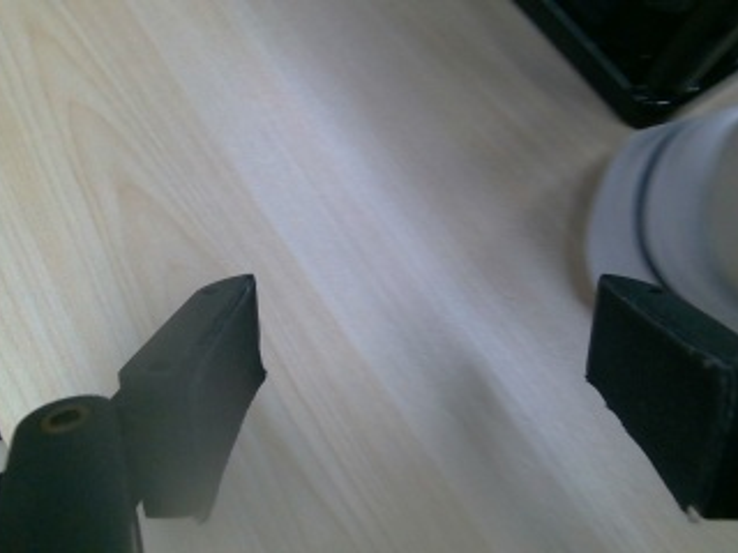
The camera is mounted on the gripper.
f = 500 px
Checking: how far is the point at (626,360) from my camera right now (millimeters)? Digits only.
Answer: 89
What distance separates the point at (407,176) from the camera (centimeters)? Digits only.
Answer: 17.6
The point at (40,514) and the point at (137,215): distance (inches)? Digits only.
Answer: 5.6
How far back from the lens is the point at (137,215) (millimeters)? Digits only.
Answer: 178
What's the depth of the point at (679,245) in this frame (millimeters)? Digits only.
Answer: 129
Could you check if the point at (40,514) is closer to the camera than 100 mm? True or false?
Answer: True
